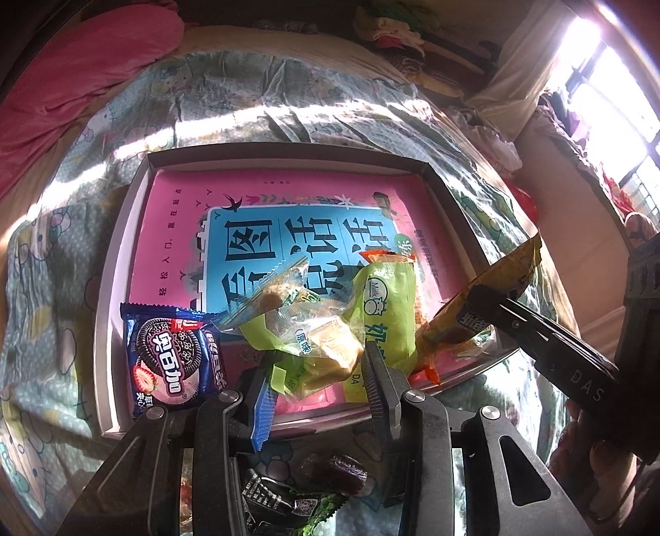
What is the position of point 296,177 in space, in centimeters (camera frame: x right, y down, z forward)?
(-2.7, -10.0, 22.7)

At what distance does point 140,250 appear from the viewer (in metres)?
0.155

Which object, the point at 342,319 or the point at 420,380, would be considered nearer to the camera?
the point at 342,319

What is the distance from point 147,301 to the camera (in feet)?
0.468

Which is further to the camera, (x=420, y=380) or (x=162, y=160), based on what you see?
(x=162, y=160)

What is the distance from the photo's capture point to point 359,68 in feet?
1.877

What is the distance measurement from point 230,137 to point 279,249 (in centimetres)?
17.1

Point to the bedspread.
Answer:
(54,256)

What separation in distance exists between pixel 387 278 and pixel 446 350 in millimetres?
85

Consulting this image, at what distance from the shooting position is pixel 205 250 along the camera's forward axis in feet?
0.565

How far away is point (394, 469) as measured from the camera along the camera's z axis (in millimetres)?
137

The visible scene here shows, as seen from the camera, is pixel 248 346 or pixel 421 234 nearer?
pixel 248 346

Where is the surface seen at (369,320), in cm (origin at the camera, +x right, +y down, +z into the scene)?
(2.1, 1.8, 12.1)

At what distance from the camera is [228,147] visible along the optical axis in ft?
0.640

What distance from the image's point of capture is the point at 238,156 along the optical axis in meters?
0.205

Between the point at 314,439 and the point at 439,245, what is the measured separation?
201 millimetres

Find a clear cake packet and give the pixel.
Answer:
(326, 346)

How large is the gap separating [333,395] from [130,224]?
0.190 meters

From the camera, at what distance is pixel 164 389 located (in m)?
0.104
